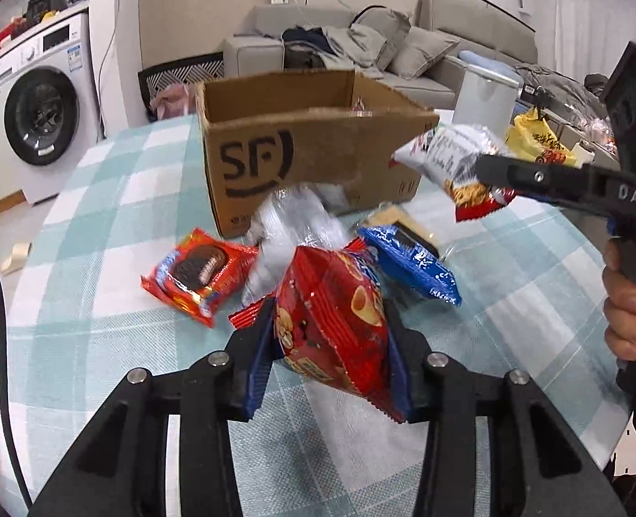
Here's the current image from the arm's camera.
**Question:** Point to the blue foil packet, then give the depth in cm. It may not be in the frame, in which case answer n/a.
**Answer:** x=409, y=266, 21.3 cm

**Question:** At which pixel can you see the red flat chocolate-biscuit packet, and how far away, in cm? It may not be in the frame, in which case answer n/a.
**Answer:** x=198, y=275, 21.6 cm

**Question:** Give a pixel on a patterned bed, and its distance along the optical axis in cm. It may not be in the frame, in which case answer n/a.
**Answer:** n/a

